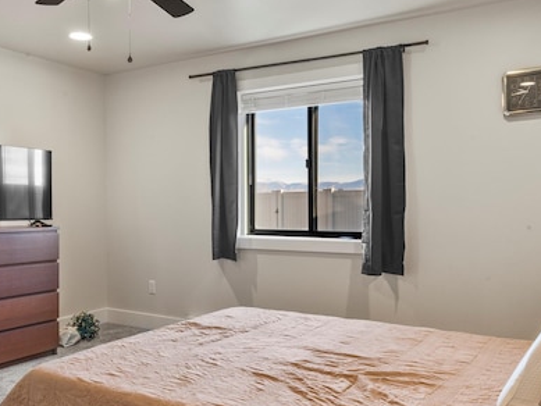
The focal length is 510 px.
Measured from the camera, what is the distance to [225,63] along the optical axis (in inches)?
181

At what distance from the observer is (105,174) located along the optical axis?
5.29 meters

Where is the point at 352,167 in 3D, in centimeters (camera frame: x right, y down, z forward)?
(67, -29, 424)

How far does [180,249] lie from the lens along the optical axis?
190 inches

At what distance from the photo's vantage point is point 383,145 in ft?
12.5

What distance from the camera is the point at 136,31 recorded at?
397 cm

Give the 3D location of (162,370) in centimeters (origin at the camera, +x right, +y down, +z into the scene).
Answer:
(-43, 66, 196)

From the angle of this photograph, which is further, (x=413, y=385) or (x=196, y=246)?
(x=196, y=246)

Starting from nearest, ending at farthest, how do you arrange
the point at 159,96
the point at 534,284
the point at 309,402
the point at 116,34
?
the point at 309,402 → the point at 534,284 → the point at 116,34 → the point at 159,96

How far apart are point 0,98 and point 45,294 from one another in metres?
1.74

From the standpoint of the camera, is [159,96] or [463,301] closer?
[463,301]

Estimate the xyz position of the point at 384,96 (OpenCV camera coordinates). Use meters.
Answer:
(0.83, -0.78, 3.81)

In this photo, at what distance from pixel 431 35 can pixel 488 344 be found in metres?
2.28

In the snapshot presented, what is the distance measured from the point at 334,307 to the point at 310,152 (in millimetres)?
1314

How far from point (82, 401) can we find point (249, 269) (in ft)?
8.93

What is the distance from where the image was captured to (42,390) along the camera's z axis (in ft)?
6.20

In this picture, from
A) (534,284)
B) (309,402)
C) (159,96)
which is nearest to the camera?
(309,402)

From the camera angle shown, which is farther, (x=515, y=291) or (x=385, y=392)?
(x=515, y=291)

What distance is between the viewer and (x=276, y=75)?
4330mm

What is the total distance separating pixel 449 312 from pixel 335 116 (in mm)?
1782

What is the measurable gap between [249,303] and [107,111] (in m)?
2.53

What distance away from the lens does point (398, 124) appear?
148 inches

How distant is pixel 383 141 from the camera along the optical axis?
3.80 metres
